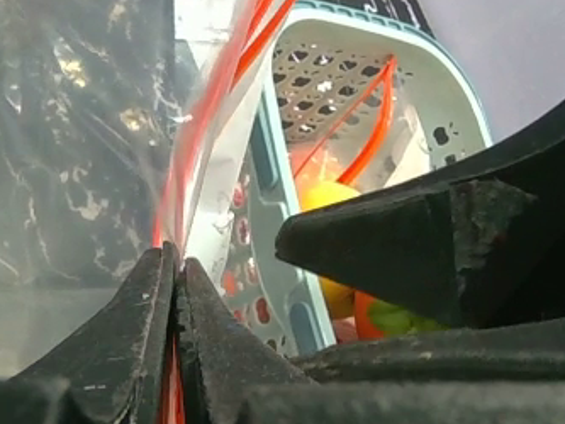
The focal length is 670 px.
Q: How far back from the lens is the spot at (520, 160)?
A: Depth: 20.3 cm.
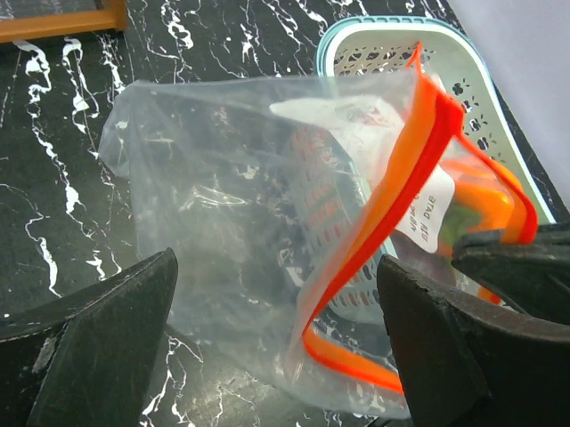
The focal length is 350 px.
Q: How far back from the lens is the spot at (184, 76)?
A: Depth: 42.9 cm.
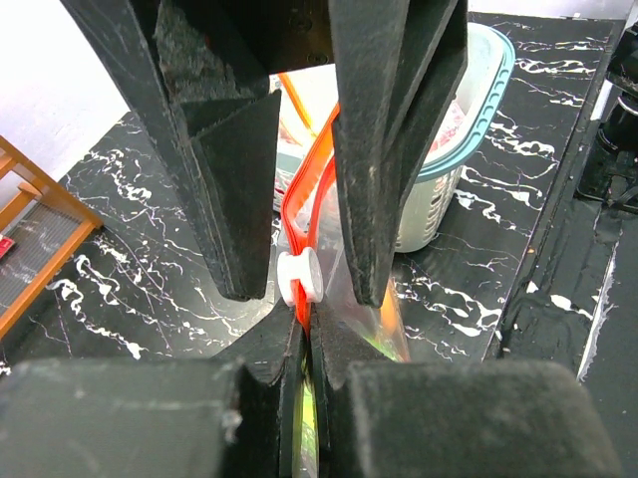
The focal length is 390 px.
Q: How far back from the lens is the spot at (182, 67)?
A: Depth: 8.7 cm.
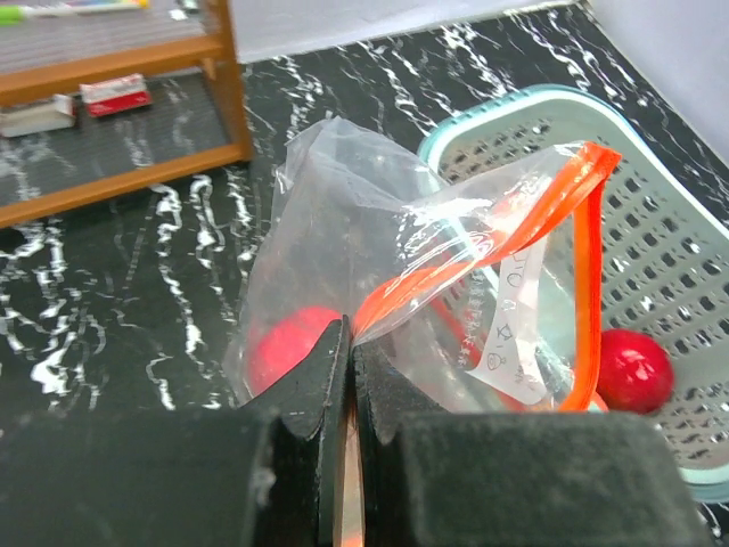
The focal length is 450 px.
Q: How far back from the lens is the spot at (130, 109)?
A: Depth: 53.8 cm.
